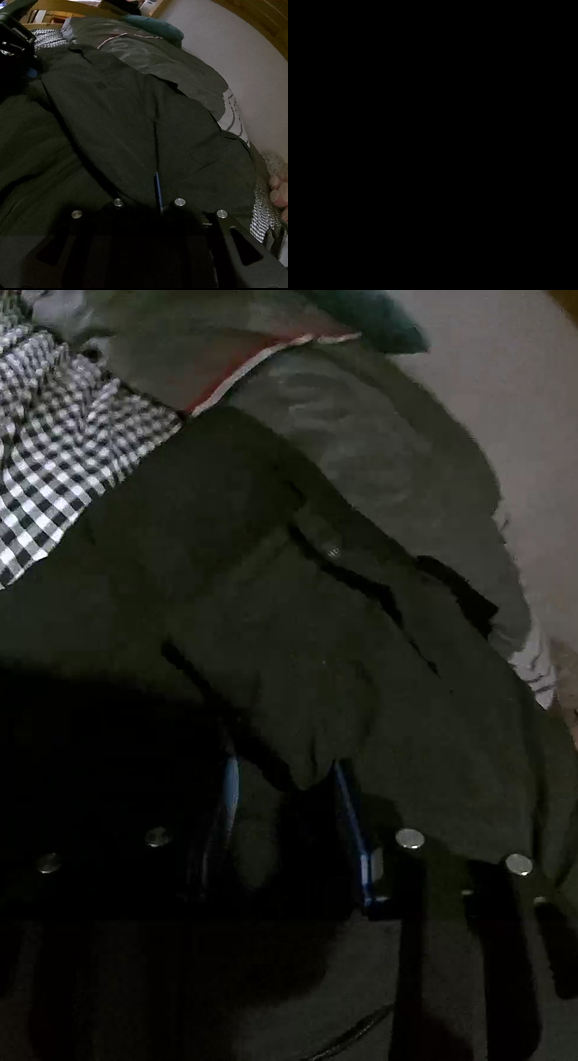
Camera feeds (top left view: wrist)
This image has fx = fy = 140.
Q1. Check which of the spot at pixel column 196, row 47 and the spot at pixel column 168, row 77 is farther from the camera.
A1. the spot at pixel column 196, row 47

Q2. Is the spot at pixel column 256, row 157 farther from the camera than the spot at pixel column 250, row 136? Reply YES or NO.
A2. NO

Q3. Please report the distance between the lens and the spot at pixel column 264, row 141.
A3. 0.847 meters

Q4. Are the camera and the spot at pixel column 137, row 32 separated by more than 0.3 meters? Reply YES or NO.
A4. YES

